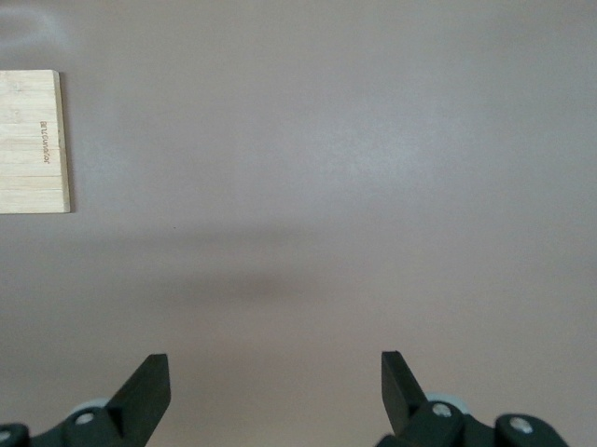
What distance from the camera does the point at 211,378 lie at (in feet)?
2.163

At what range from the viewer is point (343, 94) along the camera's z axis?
1.950ft

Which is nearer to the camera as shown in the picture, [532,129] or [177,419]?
[532,129]

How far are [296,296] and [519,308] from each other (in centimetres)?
38.8

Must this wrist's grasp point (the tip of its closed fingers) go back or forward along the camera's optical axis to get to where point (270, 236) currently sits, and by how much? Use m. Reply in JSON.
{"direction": "forward", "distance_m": 0.462}

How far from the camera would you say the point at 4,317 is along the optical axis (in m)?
0.662

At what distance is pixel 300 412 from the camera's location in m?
0.659

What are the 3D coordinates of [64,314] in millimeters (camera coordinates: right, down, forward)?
(-434, 165, 657)

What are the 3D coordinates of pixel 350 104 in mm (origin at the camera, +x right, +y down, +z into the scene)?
(82, -199, 596)

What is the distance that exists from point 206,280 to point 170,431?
304 mm

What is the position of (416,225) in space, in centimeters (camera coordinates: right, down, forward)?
(19.7, 0.1, 61.3)

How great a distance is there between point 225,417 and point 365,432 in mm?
260

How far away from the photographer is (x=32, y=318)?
660 millimetres

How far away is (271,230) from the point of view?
0.625m

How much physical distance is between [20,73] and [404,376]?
74.8 cm

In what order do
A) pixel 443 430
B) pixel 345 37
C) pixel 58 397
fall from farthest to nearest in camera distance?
pixel 58 397, pixel 345 37, pixel 443 430

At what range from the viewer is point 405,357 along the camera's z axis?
2.098ft

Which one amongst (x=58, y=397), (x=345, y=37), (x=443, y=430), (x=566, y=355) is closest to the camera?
(x=443, y=430)

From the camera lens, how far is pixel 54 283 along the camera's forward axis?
65.1cm

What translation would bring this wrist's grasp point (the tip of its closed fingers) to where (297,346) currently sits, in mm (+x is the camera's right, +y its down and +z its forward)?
(4, 159, 482)

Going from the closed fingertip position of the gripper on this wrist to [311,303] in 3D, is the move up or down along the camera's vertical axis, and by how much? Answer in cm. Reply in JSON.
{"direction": "down", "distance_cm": 7.8}

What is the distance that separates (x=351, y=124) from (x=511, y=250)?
34.8 cm

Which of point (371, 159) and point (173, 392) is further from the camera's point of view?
point (173, 392)

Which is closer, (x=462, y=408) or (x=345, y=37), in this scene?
(x=345, y=37)

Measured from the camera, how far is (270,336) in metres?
0.646

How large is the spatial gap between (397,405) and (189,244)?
1.834 feet

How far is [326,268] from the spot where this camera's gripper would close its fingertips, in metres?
0.468
